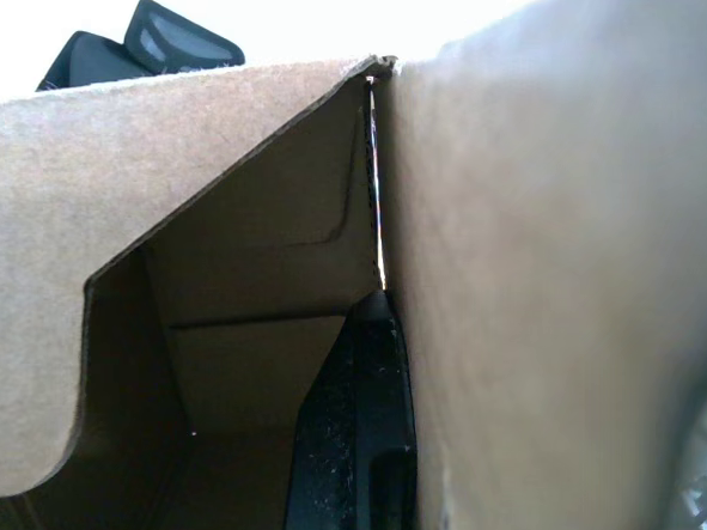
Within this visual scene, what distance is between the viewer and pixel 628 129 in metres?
0.051

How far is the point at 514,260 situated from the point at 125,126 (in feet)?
0.166

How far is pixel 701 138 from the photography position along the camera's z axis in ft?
0.151

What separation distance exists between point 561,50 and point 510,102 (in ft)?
0.033

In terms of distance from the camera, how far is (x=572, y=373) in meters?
0.055

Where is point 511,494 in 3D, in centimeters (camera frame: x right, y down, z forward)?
(2.2, 3.2, 6.6)

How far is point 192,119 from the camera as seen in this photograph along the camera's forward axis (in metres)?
0.054

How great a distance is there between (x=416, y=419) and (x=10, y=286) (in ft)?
0.190

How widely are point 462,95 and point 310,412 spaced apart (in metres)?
0.052

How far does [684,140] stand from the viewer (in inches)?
1.88

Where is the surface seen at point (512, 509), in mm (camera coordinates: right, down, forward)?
(22, 34, 65)

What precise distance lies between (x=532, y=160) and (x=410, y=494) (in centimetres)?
4.8

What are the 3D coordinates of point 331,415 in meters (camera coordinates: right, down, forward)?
(-0.003, 0.021, 0.066)

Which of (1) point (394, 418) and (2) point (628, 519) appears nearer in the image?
(2) point (628, 519)

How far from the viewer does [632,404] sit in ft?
0.160

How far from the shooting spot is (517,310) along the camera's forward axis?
0.063m

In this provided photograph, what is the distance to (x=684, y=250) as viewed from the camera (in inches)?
1.87

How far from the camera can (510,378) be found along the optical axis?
6.5 cm

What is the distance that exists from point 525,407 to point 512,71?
4.4 centimetres
